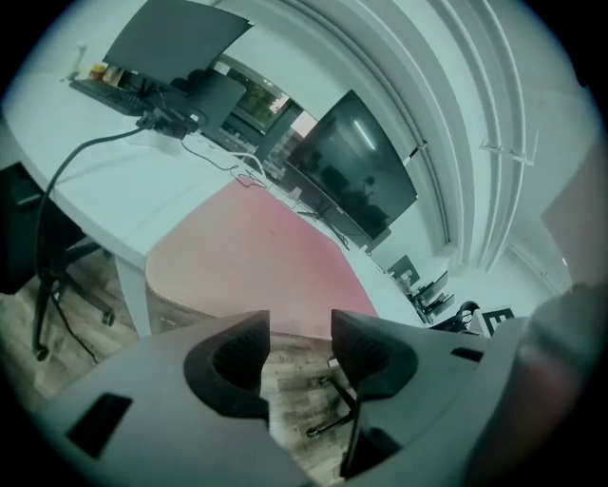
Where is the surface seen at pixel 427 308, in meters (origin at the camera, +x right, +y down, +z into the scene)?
(1.684, 0.919, 1.513)

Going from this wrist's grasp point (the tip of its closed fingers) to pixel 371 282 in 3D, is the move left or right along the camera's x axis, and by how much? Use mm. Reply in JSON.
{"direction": "right", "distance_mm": 280}

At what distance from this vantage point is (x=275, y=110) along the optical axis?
0.70m

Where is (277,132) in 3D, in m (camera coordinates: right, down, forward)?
(-0.160, -0.672, 0.759)

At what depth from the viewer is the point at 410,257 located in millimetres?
1715

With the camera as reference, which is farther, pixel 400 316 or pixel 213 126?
pixel 400 316

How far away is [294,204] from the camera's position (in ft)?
1.95

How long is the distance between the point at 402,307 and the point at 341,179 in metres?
0.75

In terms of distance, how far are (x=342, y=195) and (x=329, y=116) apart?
1.010 feet

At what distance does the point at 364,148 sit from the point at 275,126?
59.5 centimetres

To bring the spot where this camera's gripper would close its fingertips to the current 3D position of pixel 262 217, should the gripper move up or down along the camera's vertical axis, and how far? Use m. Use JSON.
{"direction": "up", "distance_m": 0.104}

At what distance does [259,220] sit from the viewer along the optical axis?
0.28 m

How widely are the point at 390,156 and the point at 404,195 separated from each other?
0.756ft

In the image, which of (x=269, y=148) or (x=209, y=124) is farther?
(x=269, y=148)

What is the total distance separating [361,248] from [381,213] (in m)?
0.37

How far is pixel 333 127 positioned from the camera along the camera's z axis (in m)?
0.42

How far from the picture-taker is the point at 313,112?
2.237 ft

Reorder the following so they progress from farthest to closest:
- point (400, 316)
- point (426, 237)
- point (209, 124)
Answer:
point (426, 237) > point (400, 316) > point (209, 124)

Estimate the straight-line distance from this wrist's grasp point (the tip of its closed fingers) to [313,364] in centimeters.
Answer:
113.5

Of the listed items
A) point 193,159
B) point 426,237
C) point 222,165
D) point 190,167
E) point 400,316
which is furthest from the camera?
point 426,237

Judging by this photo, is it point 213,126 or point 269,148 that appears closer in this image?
point 213,126

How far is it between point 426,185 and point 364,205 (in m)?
1.13

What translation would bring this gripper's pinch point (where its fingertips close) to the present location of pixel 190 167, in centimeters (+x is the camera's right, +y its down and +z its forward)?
(-24.4, -20.7, 12.6)

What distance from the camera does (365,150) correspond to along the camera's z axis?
0.48m

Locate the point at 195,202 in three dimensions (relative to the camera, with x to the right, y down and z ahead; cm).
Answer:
(-16.4, -6.0, 18.4)

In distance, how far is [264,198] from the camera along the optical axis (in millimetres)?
390

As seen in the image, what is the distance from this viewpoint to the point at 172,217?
13.7 cm
